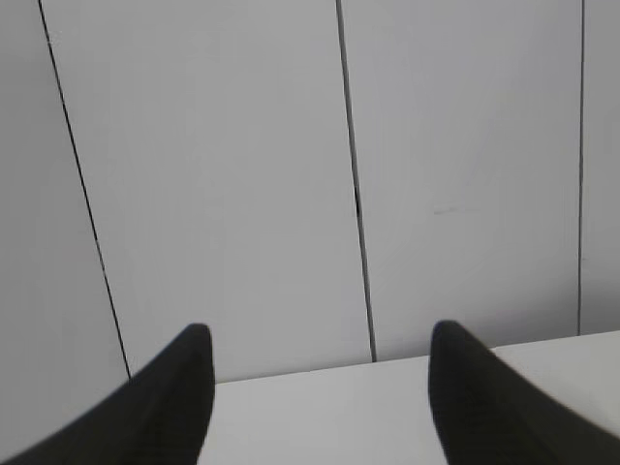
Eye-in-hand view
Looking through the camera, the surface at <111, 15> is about 62.4 centimetres away.
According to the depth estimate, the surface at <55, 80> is 63.8 centimetres from the camera.
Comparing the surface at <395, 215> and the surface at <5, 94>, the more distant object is the surface at <395, 215>.
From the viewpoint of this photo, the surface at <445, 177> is 72.3 centimetres away.
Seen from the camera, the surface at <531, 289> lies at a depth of 78.9 centimetres.
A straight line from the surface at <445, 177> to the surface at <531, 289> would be 24.8 centimetres long.
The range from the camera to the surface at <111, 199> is 68.9 centimetres.
